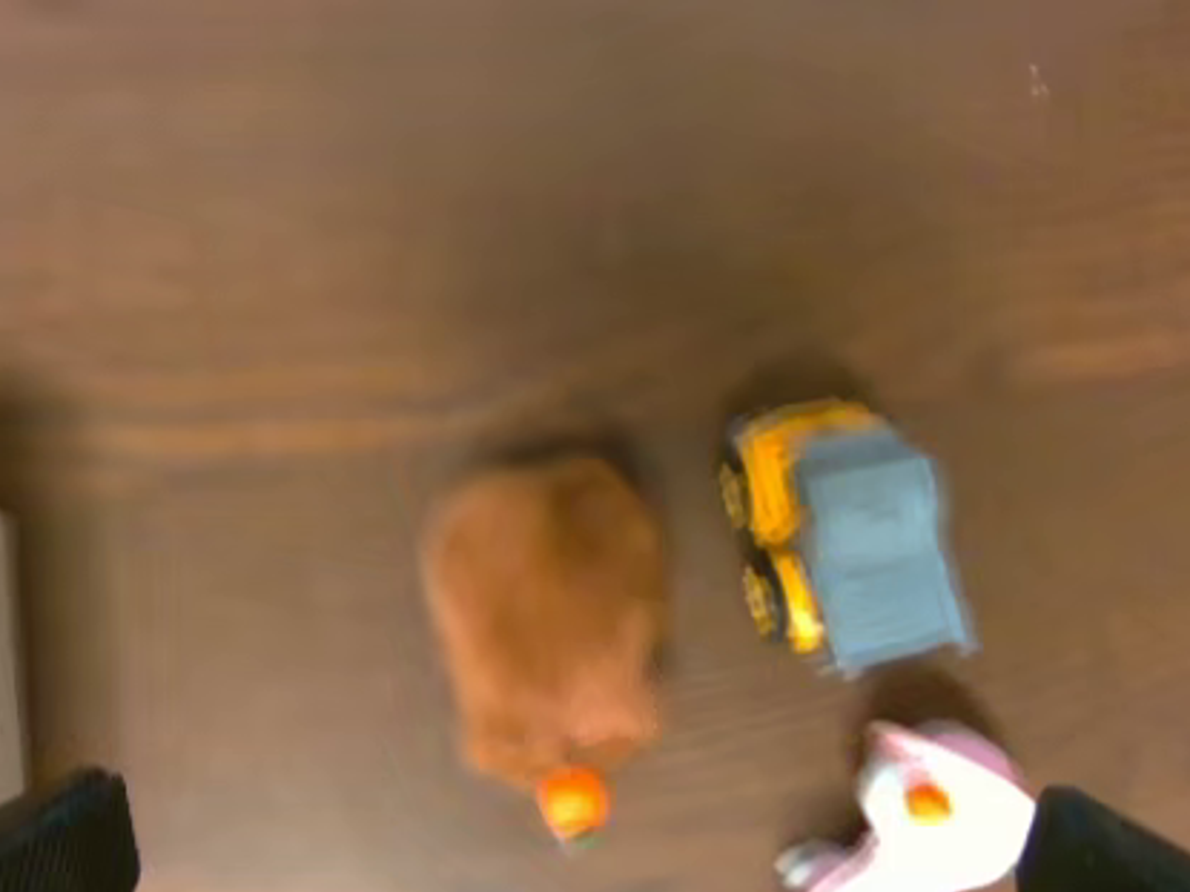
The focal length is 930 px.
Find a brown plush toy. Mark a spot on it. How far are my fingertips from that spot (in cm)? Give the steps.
Where the fingertips would meet: pixel (560, 854), depth ≈ 9.5 cm
Brown plush toy: pixel (543, 543), depth ≈ 29.3 cm
Ahead = object depth − fingertip depth = 29.3 − 9.5 = 19.8 cm
Right of the fingertips ≈ -0.6 cm
Down from the fingertips ≈ -2.5 cm
Total distance = √(ahead² + right² + down²) = √(19.8² + (-0.6)² + (-2.5)²) = 20.0 cm
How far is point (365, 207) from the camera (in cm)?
41.4
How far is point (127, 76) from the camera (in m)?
0.426
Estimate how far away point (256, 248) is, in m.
0.408
